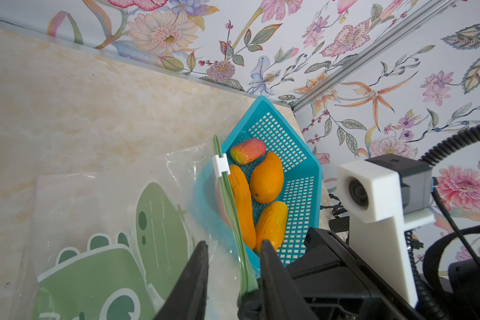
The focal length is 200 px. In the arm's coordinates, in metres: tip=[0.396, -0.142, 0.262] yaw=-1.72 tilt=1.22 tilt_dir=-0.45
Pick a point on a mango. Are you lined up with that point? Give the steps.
Mango: pixel (250, 149)
Where the gripper would land if lowered vertically: (114, 281)
Error right in the image ≈ 0.207 m
Error up in the image ≈ 0.257 m
Image right, in the arm's axes = (cos(yaw), sin(yaw)) = (cos(-1.72), sin(-1.72)) = (-0.149, -0.989)
Image up, in the arm's axes = (-sin(yaw), cos(yaw)) = (0.989, -0.149)
Move = error right · image right + error up · image up = 0.207 · (-0.149, -0.989) + 0.257 · (0.989, -0.149) = (0.223, -0.243) m
Goal = tip + move = (0.396, -0.142) + (0.223, -0.243) = (0.619, -0.385) m
Length of the move = √(0.223² + (-0.243)²) = 0.330 m
Lined up (within 0.02 m)? 0.330 ≥ 0.02, so no
